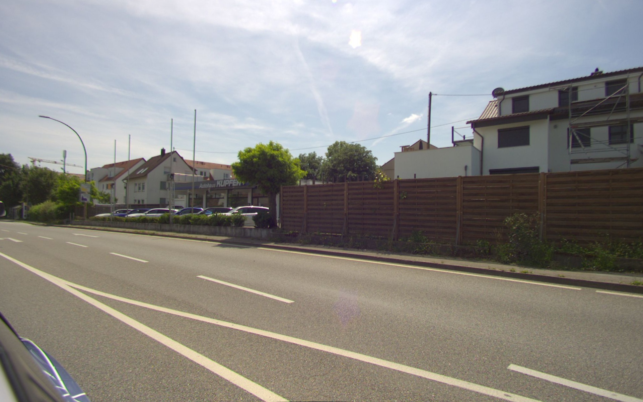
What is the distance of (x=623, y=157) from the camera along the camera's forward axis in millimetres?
17889

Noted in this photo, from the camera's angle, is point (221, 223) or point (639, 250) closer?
point (639, 250)

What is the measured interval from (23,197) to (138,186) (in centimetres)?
2137

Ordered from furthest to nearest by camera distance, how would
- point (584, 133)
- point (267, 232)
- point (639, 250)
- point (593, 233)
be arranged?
1. point (584, 133)
2. point (267, 232)
3. point (593, 233)
4. point (639, 250)

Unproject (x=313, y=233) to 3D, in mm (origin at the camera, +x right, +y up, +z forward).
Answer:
(-108, -1219, 12372)

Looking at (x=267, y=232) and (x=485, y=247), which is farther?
(x=267, y=232)

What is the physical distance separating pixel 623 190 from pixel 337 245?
7.31 metres

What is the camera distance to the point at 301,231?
1246 centimetres

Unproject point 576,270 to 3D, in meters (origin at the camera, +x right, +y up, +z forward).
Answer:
(5.37, -1.41, 6.90)

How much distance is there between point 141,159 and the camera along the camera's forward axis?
250 ft

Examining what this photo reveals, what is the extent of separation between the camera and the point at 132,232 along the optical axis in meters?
20.8

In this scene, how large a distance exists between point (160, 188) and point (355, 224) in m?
54.7

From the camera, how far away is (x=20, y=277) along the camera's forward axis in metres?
7.38

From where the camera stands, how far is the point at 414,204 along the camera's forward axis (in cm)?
987

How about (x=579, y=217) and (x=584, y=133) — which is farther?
(x=584, y=133)

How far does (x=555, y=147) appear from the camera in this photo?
2104 centimetres

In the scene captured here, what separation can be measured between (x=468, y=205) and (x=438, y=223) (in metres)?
0.95

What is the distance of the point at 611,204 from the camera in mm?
7069

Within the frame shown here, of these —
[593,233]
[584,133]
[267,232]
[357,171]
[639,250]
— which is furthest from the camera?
[357,171]

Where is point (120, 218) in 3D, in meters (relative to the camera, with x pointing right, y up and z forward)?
(-15.49, -1.44, 26.45)

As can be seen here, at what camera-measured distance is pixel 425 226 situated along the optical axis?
9714mm

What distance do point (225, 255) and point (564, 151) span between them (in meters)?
21.5

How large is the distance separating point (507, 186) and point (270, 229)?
32.0ft
